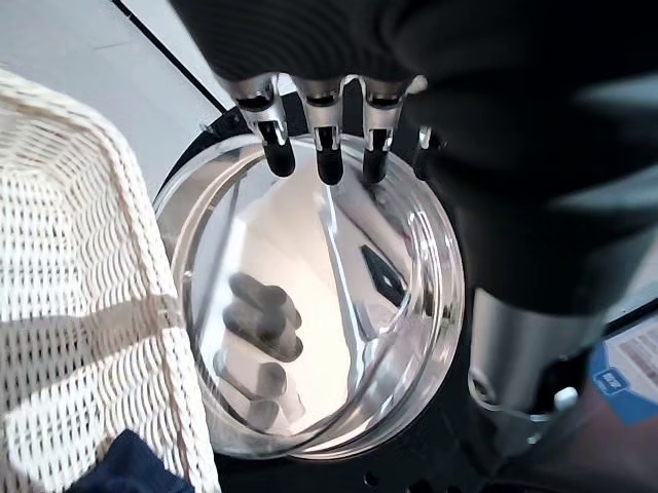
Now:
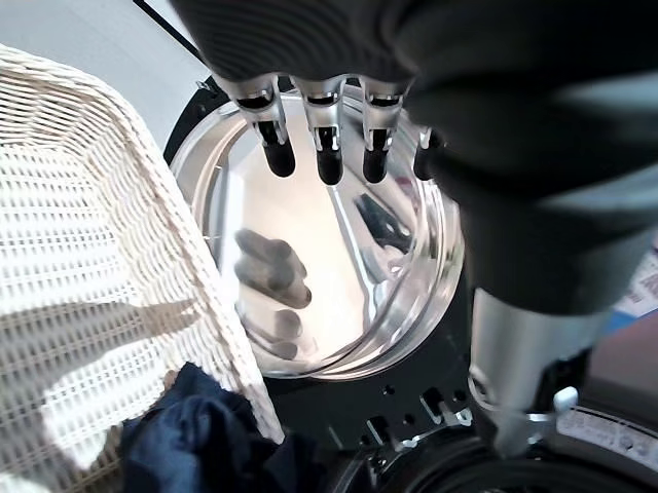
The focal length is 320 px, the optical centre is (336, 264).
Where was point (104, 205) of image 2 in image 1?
[75, 238]
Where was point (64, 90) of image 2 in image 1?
[56, 119]
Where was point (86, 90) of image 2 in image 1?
[79, 121]
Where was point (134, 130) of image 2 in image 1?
[121, 164]
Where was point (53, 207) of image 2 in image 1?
[17, 236]
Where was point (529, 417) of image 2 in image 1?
on the gripper
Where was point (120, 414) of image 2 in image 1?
[45, 486]
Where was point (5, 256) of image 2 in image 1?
out of view
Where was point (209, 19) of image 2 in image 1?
on the gripper
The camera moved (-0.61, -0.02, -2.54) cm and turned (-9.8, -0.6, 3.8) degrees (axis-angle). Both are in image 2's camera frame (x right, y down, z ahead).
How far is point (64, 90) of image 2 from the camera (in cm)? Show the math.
Same point in image 1: (56, 119)
Lens distortion: small
Corrected for the turn = (56, 119) rotated by (9.8, 0.6, -3.8) degrees = (24, 70)
Disparity in x = 24 - 64 = -40 px
Pixels from centre = 24 - 336 = -312 px
Depth = (focal length * move right - pixels from centre * move ahead) / disparity = (320 * (-0.61) - (-312) * (-2.54)) / (-40) = (-195.2 - 792.48) / (-40) = -987.68 / (-40) = 24.7 cm
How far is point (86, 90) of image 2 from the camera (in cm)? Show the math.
Same point in image 1: (79, 121)
Lens distortion: small
Corrected for the turn = (79, 121) rotated by (9.8, 0.6, -3.8) degrees = (49, 71)
Disparity in x = 49 - 86 = -37 px
Pixels from centre = 49 - 336 = -287 px
Depth = (focal length * move right - pixels from centre * move ahead) / disparity = (320 * (-0.61) - (-287) * (-2.54)) / (-37) = (-195.2 - 728.98) / (-37) = -924.18 / (-37) = 25.0 cm
